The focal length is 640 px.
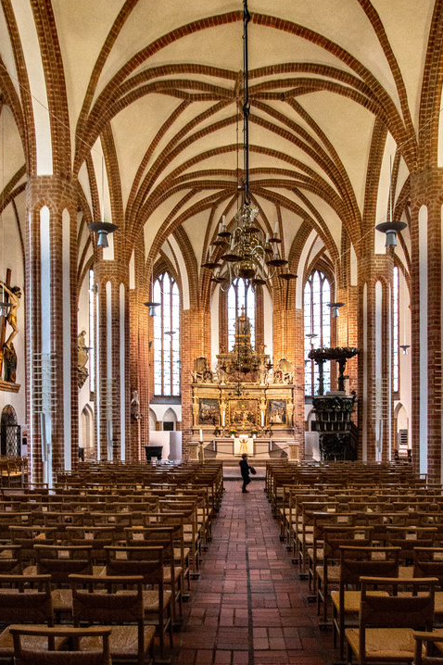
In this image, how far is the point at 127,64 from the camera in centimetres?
1560

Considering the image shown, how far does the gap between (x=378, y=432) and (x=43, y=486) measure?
491 inches

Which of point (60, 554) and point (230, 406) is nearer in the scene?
point (60, 554)

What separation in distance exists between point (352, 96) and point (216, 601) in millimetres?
15049

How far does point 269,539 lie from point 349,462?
8.14 m

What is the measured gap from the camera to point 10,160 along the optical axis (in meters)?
21.6

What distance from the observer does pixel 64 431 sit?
1386 centimetres

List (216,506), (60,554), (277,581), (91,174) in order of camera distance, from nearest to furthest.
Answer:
(60,554) → (277,581) → (216,506) → (91,174)

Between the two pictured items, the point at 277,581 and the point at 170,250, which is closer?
the point at 277,581

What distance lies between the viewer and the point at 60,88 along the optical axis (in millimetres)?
14406

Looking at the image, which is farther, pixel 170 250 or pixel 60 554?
pixel 170 250

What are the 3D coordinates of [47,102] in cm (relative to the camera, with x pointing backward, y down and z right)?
(-1444, -499, -379)

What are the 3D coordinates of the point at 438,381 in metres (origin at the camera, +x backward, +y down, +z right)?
(-13.11, 1.01, 4.48)

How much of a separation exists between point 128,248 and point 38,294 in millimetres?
8692

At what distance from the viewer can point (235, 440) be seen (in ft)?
91.1

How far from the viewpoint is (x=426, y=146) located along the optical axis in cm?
1416

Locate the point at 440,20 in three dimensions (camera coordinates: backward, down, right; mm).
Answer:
(-13238, -6138, 4343)

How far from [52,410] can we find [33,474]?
1.41 m

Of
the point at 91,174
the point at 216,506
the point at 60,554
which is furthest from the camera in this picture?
the point at 91,174

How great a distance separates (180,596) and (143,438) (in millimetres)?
21280

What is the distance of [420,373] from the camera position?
1363cm

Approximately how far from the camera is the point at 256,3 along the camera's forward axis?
49.7 feet

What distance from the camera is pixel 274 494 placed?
13.3 m
